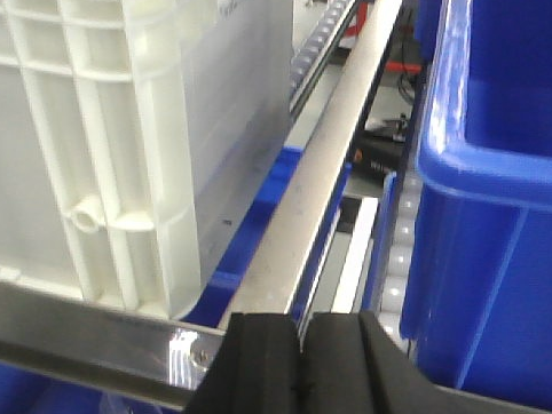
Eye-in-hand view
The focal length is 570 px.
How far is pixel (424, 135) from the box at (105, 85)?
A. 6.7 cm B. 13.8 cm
B
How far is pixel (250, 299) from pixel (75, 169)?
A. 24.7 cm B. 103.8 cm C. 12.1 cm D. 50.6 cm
C
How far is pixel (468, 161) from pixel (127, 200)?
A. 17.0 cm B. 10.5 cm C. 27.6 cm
A
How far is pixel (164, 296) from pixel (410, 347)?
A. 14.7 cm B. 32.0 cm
A
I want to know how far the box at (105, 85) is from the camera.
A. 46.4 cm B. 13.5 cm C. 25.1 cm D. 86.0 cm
C
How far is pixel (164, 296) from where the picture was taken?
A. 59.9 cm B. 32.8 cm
B
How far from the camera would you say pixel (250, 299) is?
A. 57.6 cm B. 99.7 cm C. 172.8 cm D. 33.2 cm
D
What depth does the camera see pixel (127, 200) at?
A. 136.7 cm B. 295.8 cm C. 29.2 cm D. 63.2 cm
C
